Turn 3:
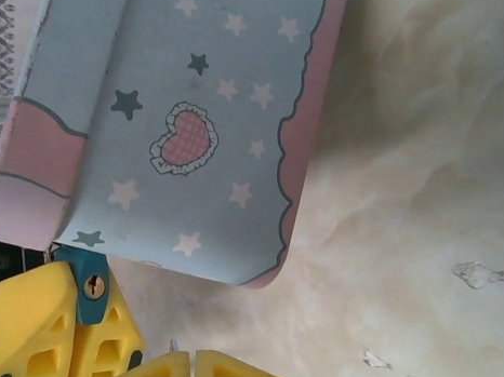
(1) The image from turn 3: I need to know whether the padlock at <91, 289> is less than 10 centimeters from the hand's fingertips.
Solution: yes
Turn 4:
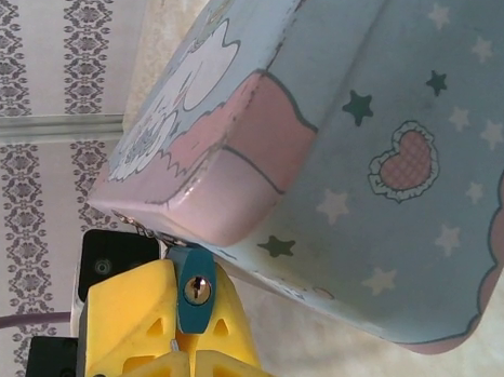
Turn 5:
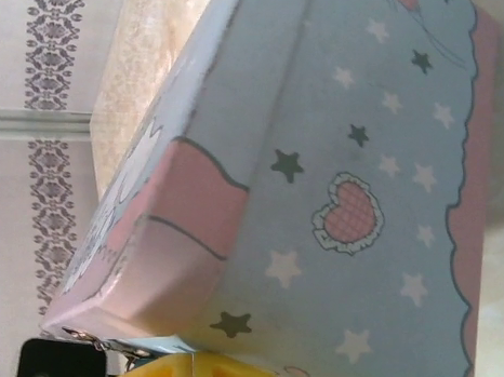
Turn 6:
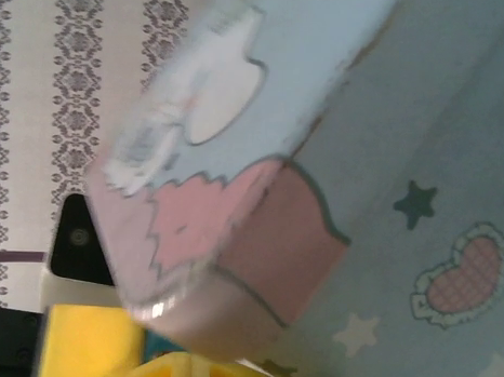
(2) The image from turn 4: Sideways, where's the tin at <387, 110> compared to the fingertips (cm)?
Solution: right: 3.8
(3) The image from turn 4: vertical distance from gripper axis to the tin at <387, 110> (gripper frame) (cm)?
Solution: up: 5.4
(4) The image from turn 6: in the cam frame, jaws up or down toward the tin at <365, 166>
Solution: up
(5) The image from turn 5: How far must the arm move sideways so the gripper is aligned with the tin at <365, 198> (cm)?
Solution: right: 3.5
